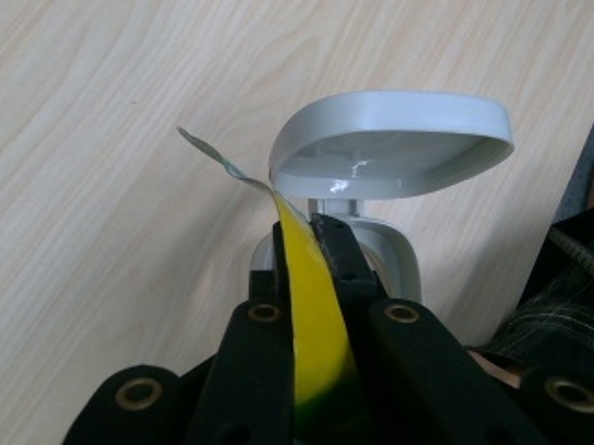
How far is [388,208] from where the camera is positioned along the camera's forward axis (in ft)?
0.990

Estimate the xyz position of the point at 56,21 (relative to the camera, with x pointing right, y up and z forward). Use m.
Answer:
(-0.162, 0.136, 0.259)

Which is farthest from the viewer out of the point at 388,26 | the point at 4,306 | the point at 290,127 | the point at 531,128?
the point at 531,128

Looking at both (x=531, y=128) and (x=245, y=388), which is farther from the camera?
(x=531, y=128)

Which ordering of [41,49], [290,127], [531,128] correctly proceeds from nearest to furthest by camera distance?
1. [290,127]
2. [41,49]
3. [531,128]

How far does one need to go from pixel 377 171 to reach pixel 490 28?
256 mm

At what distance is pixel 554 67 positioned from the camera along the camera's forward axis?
35.3 centimetres

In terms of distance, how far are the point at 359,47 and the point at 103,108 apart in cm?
19.4

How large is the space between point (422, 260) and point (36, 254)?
26.3cm

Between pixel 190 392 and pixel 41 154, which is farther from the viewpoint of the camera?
pixel 41 154

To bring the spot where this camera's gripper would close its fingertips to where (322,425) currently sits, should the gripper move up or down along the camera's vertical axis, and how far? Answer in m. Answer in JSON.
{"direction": "down", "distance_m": 0.027}

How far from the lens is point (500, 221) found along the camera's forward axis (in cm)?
32.4

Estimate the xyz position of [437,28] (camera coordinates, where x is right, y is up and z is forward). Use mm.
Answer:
(112, 157, 330)

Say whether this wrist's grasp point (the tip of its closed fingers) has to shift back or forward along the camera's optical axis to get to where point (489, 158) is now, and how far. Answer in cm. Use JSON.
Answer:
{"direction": "forward", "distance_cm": 2.4}

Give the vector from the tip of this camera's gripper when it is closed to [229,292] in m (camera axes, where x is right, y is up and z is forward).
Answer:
(-0.049, -0.040, 0.153)

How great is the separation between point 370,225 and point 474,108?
3.22 inches

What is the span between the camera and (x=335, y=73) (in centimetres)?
30.4

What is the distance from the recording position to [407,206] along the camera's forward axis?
306 millimetres

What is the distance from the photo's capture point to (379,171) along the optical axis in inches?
6.68

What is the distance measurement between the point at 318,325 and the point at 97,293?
219 mm

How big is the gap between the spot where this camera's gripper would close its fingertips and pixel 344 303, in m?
0.032

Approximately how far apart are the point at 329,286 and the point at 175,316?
20.1cm

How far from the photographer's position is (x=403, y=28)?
12.69 inches

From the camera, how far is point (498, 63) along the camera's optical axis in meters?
0.340

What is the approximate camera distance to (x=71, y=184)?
250mm

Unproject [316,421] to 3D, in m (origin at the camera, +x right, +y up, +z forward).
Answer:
(0.003, -0.032, 0.065)

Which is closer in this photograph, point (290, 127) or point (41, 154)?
point (290, 127)
